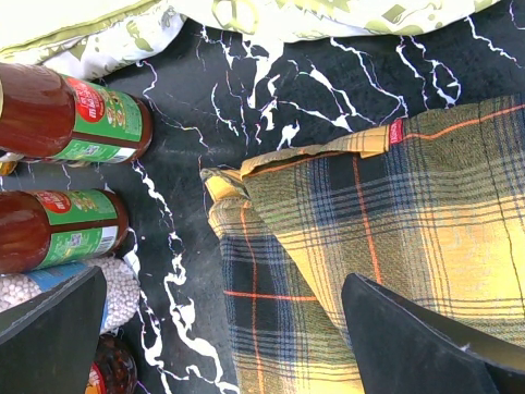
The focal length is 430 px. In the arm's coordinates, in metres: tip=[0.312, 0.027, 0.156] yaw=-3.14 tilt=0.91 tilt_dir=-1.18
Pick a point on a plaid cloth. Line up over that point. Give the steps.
Plaid cloth: pixel (434, 205)
Where the gripper would land: (298, 254)
Offset right in the picture: about 0.067 m
Offset up in the picture: about 0.027 m
Picture right, in the arm's axes = (cos(yaw), sin(yaw)) = (cos(-3.14), sin(-3.14)) = (-1.000, -0.002)
Picture up, in the arm's axes = (-sin(yaw), cos(yaw)) = (0.002, -1.000)
Move = offset right * picture right + offset up * picture up = 0.067 * (-1.000, -0.002) + 0.027 * (0.002, -1.000) = (-0.067, -0.027) m
New position = tip + move = (0.312, 0.027) + (-0.067, -0.027) = (0.245, 0.000) m
Distance to move = sqrt((-0.067)^2 + (-0.027)^2) = 0.072 m
Lined up before moving (within 0.02 m)? 0.072 >= 0.02, so no
